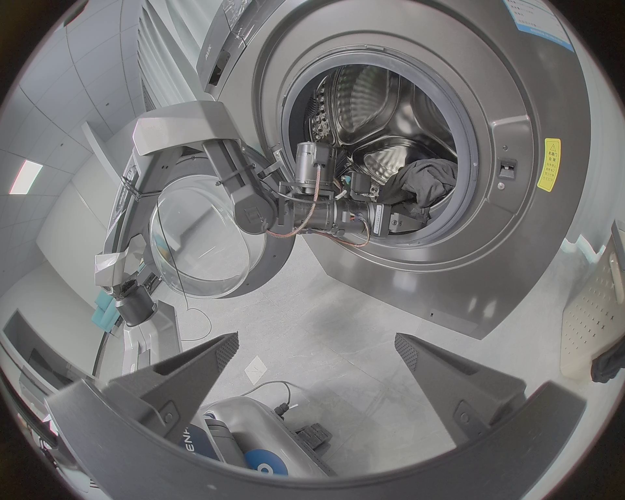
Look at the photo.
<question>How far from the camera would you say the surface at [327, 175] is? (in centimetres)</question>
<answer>21.7 cm</answer>
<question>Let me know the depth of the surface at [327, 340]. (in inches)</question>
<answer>21.0 in</answer>
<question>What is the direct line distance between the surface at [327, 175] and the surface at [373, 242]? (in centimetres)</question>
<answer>18.9 cm</answer>
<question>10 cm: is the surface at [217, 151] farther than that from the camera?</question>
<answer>yes</answer>
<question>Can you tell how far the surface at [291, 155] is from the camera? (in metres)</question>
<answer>0.307 m</answer>
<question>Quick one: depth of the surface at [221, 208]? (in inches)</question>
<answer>13.6 in</answer>
